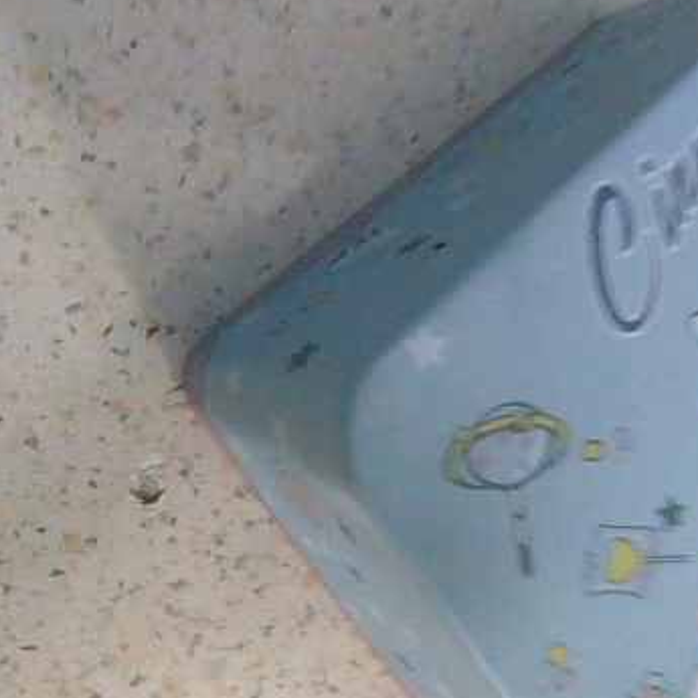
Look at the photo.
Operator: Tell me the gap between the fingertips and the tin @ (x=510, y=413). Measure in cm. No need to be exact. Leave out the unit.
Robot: 4
